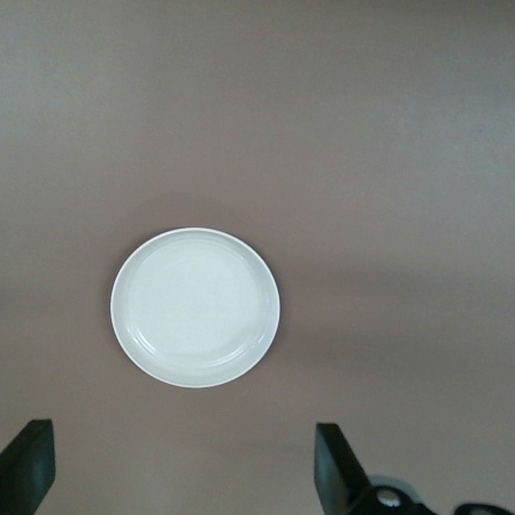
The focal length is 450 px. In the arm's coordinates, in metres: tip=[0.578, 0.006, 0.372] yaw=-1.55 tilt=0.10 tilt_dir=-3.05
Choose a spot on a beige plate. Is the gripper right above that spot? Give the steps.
Beige plate: pixel (194, 307)
Going straight down, the gripper lands at: (202, 253)
Offset right in the picture ≈ -0.011 m
Offset up in the picture ≈ -0.068 m
Picture right, in the arm's axes = (cos(yaw), sin(yaw)) = (cos(-1.55), sin(-1.55)) = (0.021, -1.000)
Picture up, in the arm's axes = (-sin(yaw), cos(yaw)) = (1.000, 0.021)
Move = offset right × picture right + offset up × picture up = -0.011 × (0.021, -1.000) + (-0.068) × (1.000, 0.021) = (-0.068, 0.010) m
New position = tip + move = (0.578, 0.006) + (-0.068, 0.010) = (0.510, 0.016) m
Distance to move = √((-0.068)² + 0.010²) = 0.069 m
Lined up (within 0.02 m)? 0.069 ≥ 0.02, so no
